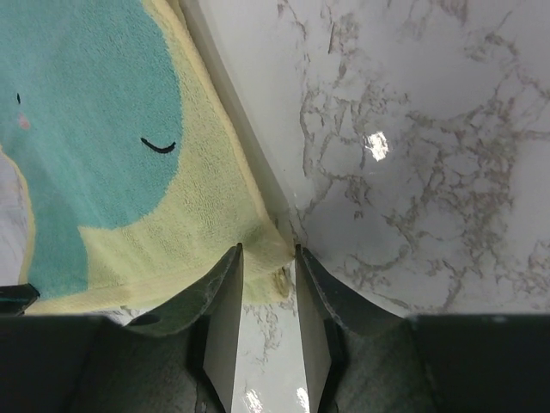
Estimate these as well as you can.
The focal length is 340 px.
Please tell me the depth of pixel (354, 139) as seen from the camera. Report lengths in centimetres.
Depth: 12.1 cm.
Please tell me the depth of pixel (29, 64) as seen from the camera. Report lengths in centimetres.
Depth: 21.8 cm.
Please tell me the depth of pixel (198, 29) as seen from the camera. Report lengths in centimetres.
Depth: 14.6 cm.
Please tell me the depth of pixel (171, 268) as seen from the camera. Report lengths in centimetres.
Depth: 20.3 cm.
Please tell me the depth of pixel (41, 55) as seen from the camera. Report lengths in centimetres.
Depth: 20.6 cm.
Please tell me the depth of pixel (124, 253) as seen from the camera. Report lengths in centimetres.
Depth: 22.6 cm.
